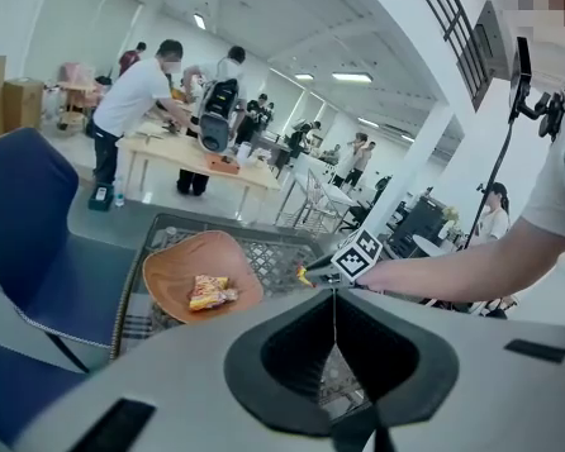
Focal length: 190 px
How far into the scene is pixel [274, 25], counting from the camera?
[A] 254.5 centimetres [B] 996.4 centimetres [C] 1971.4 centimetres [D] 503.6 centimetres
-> [A] 254.5 centimetres
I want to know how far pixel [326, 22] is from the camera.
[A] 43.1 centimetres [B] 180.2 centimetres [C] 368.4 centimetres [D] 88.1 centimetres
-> [B] 180.2 centimetres
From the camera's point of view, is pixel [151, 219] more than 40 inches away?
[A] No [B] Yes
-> [A] No
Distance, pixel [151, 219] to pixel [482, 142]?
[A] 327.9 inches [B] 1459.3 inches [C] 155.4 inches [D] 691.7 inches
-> [C] 155.4 inches
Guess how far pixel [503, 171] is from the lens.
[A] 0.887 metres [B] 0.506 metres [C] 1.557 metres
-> [C] 1.557 metres
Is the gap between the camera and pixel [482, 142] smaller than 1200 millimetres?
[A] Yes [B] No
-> [B] No
